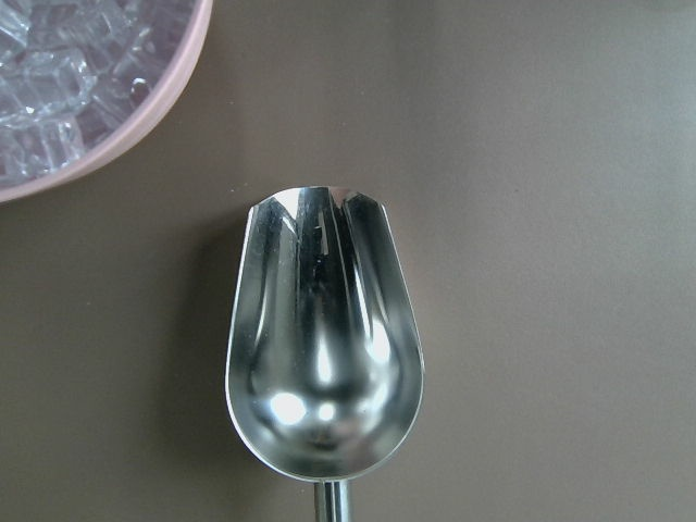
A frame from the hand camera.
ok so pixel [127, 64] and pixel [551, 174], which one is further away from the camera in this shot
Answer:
pixel [551, 174]
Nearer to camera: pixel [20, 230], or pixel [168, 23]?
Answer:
pixel [168, 23]
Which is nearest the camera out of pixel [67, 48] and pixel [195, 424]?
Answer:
pixel [67, 48]
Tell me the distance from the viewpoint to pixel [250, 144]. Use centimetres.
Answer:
about 27.8 cm
